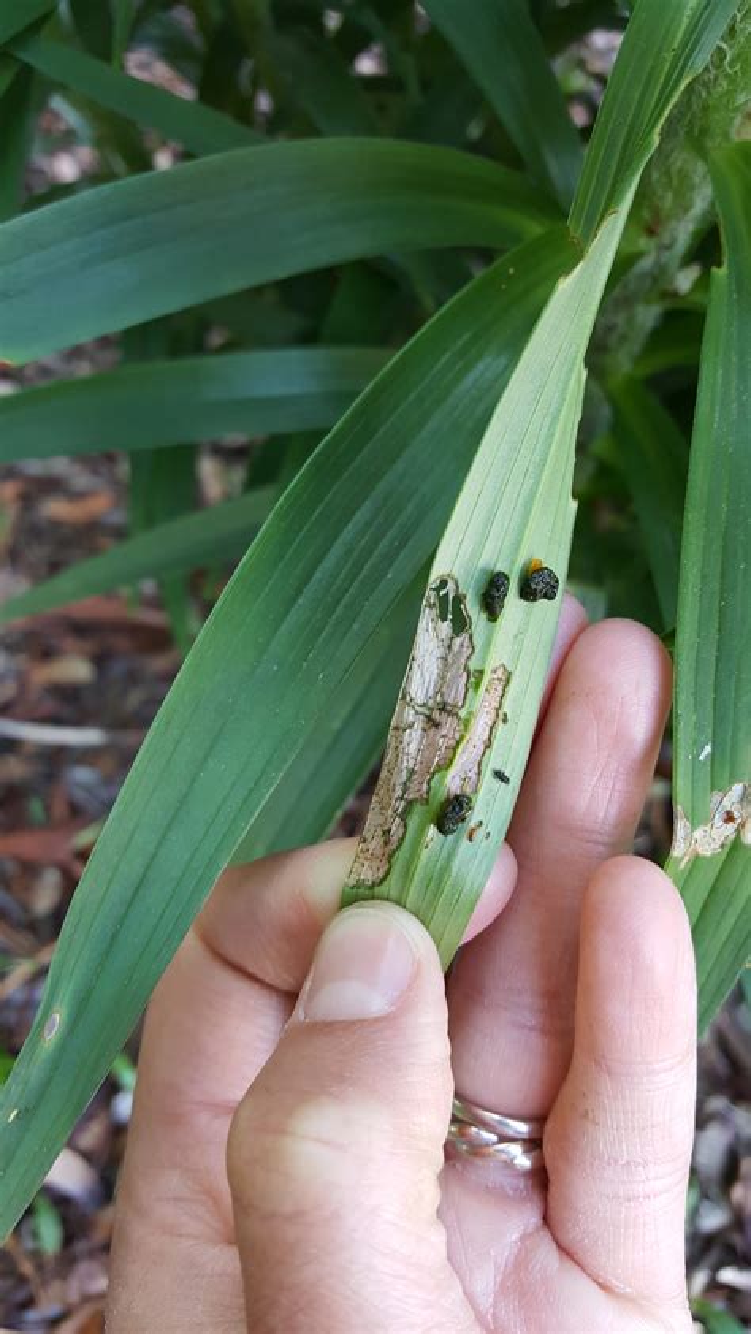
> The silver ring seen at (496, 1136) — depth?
25.4 centimetres
